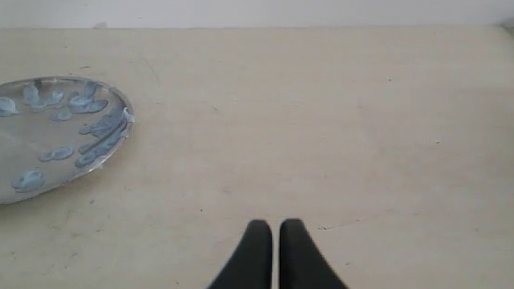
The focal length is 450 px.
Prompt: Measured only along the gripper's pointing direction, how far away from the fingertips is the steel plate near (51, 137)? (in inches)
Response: Roughly 12.3 inches ahead of the tips.

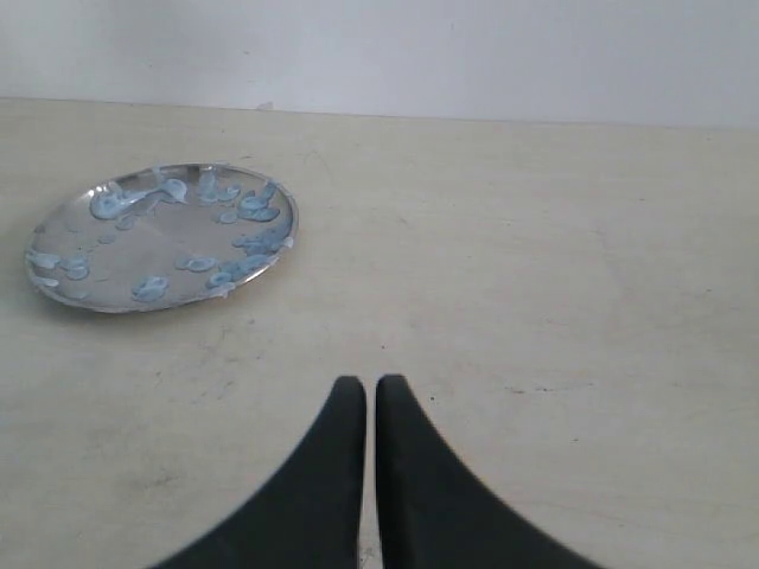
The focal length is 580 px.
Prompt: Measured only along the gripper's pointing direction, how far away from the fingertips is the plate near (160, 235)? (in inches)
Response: Roughly 13.7 inches ahead of the tips.

